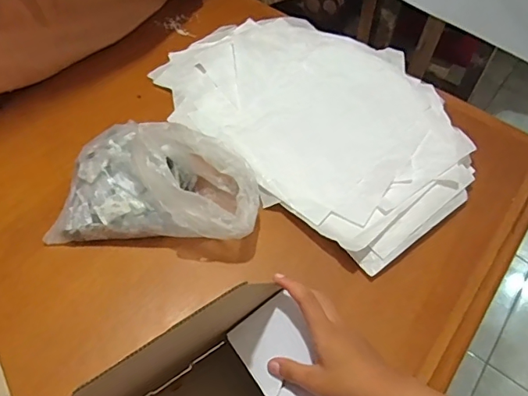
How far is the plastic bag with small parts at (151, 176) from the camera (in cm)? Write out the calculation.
Edges: (46, 233), (255, 226)
True size ≈ 27.7 cm
Size in the image = √((255 − 46)² + (233 − 226)²) = 209 px
Focal length ≈ 480 px
Distance from the camera = focal length × true size ÷ size in the image = 480 × 27.7 ÷ 209 = 63.6 cm
